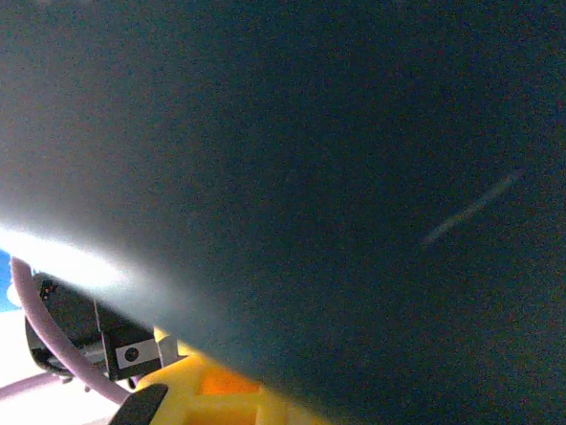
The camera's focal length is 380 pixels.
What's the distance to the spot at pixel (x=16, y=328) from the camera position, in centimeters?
71
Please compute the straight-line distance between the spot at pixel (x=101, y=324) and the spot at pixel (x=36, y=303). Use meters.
0.03
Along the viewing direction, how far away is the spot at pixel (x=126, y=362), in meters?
0.16
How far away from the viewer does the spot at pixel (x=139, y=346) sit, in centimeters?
17
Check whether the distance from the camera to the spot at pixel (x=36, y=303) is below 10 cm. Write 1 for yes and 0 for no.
0
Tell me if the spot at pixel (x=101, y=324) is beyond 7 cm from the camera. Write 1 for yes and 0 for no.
1
